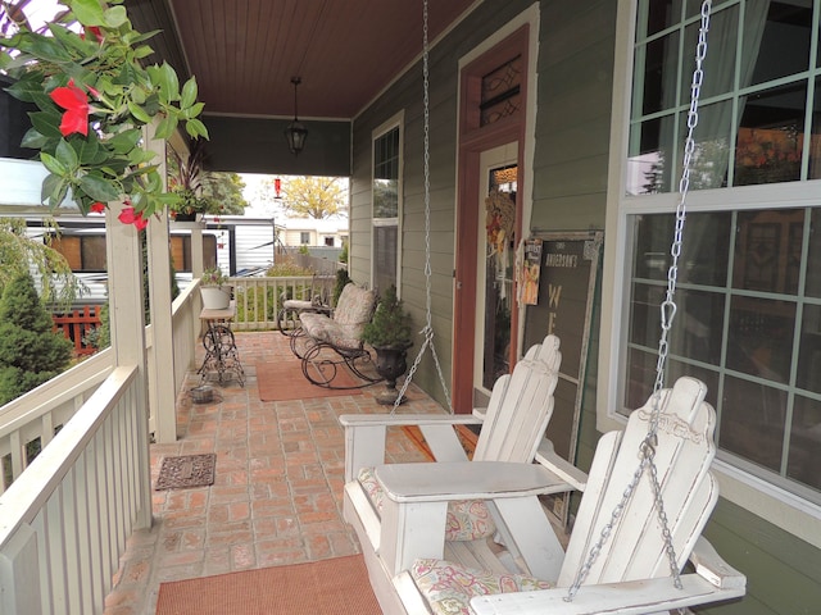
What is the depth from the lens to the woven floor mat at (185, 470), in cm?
360.0
